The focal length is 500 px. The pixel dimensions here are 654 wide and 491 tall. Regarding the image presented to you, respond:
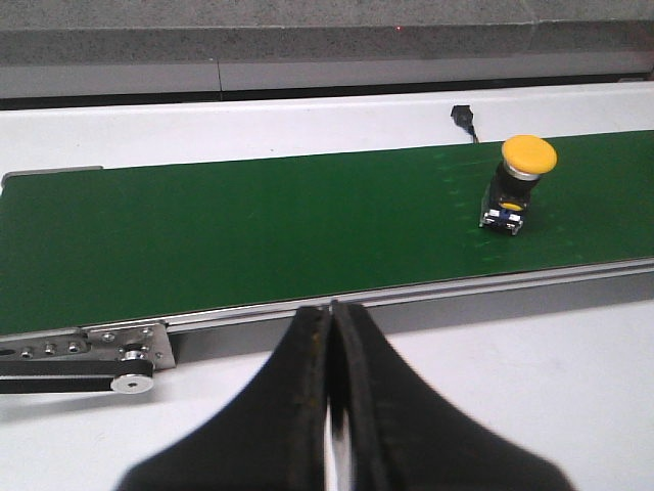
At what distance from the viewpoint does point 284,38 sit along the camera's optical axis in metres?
0.552

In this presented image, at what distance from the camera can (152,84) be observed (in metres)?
0.582

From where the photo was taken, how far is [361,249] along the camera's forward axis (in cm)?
38.7

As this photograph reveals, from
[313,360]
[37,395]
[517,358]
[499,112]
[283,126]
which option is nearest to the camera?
[313,360]

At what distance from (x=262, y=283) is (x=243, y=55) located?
1.017 ft

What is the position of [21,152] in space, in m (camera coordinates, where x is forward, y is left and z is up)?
(0.526, 0.318, 0.073)

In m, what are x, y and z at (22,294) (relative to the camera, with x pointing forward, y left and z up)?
(0.344, 0.207, -0.048)

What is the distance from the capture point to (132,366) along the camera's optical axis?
0.338 metres

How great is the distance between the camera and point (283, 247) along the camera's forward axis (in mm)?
384

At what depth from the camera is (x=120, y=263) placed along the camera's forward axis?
1.197 feet

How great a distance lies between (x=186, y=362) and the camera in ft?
1.285

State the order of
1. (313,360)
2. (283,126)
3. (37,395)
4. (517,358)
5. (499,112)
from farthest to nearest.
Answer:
1. (499,112)
2. (283,126)
3. (517,358)
4. (37,395)
5. (313,360)

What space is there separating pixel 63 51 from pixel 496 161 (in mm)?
452

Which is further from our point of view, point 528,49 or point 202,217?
point 528,49

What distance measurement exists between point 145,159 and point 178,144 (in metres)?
0.039

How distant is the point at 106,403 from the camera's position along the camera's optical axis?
36.7 centimetres

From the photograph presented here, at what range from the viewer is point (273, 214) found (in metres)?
0.404

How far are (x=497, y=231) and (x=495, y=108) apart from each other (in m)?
0.283

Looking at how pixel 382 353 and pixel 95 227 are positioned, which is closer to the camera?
pixel 382 353

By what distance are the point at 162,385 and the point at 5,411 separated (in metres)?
0.108

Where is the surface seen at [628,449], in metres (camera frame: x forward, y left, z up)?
(0.368, -0.220, -0.166)

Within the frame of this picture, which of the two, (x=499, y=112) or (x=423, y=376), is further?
(x=499, y=112)

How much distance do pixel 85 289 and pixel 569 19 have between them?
58.9cm
